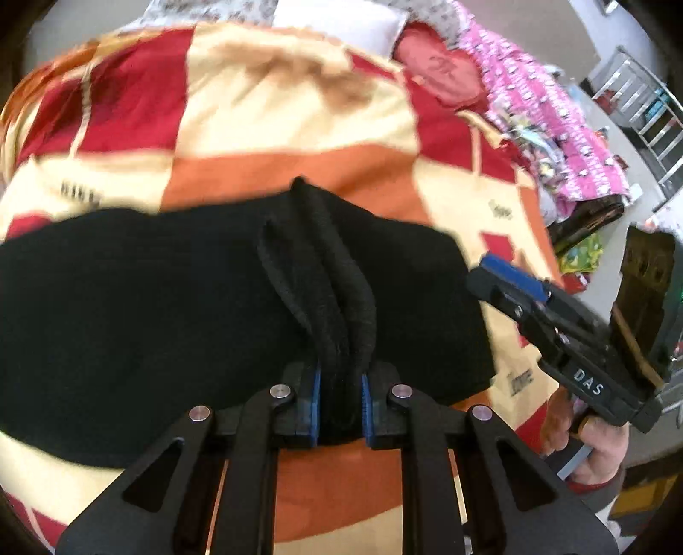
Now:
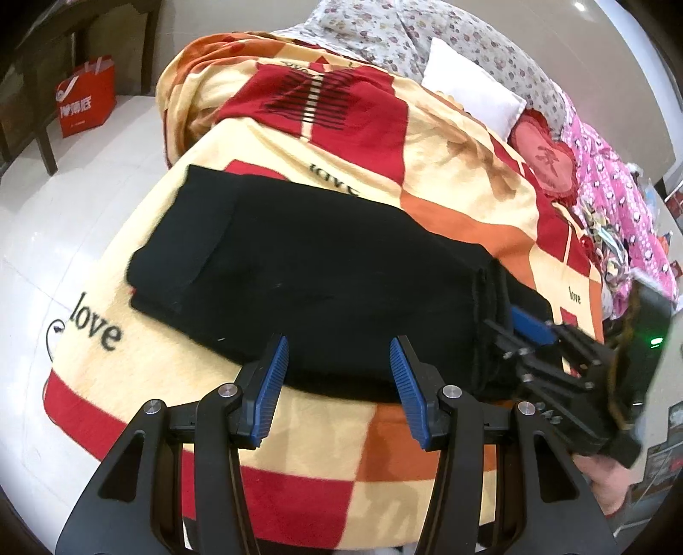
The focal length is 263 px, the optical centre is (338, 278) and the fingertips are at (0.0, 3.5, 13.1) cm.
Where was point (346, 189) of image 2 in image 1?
[87, 197]
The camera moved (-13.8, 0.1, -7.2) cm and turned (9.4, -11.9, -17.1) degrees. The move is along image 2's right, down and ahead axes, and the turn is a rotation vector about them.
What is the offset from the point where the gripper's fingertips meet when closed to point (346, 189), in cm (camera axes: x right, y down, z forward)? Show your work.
Same point in image 1: (87, 197)
Lens distortion: too large to triangulate
Estimated depth ≈ 23.6 cm
Right of the camera ≈ 0.8 cm
Down from the camera ≈ -8.3 cm
From the fingertips = (right, down, depth) - fingertips = (0.8, -8.3, 23.6) - (0.0, 3.5, 13.1) = (0.8, -11.8, 10.5) cm
Between the fingers? no
